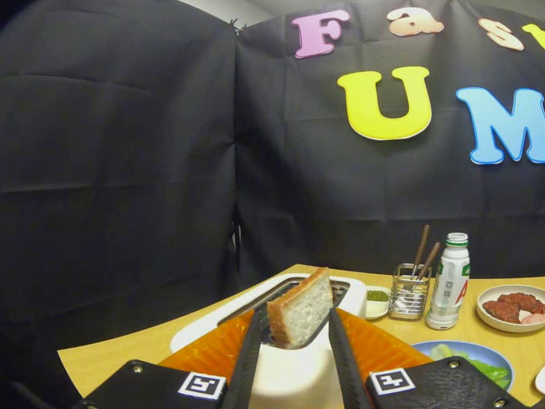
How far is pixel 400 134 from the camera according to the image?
65.3 centimetres

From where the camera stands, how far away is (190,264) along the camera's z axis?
801 mm

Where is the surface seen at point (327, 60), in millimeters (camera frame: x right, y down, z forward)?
(193, -628, 763)

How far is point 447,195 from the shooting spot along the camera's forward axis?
0.583 meters

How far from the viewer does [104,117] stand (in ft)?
1.811

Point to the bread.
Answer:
(300,308)

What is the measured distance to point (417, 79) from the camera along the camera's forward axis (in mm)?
604

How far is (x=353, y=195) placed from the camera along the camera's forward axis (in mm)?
732

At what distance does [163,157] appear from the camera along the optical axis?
72.2 centimetres

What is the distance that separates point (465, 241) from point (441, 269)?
7.0 cm

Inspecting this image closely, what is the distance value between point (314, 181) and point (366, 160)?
0.186 m

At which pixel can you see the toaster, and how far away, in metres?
(287, 387), 0.101 metres

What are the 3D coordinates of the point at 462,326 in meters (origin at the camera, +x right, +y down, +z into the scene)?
(0.361, 0.273, 0.307)

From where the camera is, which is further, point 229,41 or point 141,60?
point 229,41

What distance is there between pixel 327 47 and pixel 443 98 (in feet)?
1.638

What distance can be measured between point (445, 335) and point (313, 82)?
947mm

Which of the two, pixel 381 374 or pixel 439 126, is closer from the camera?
pixel 381 374

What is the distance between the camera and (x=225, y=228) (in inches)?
36.04

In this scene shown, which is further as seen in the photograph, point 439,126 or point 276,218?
point 276,218
